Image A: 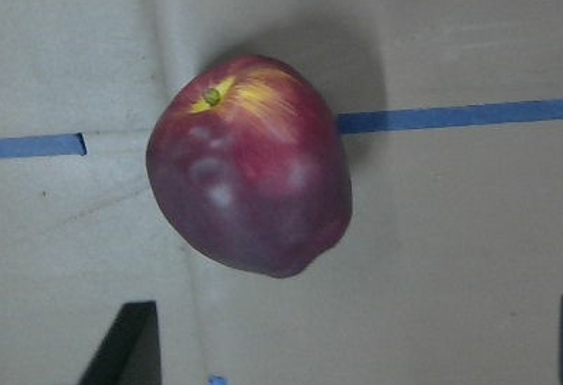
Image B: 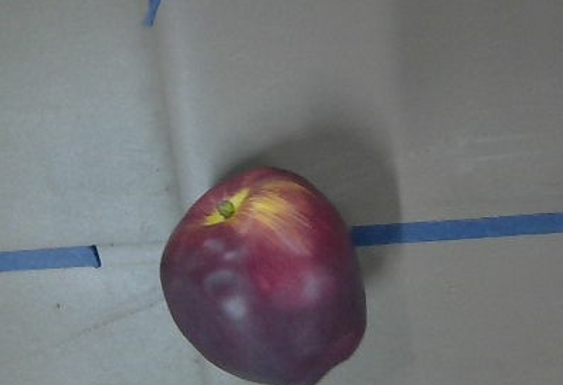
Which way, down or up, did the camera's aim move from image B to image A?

Down

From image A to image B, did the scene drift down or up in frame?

Down

